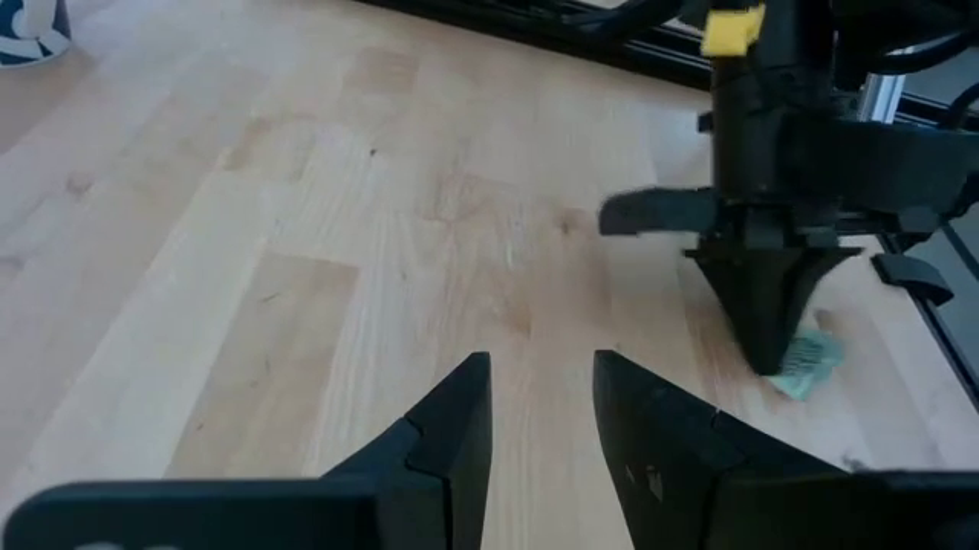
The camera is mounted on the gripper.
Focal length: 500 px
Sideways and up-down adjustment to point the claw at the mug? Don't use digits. Twenty-eight centimetres to the left and nine centimetres up
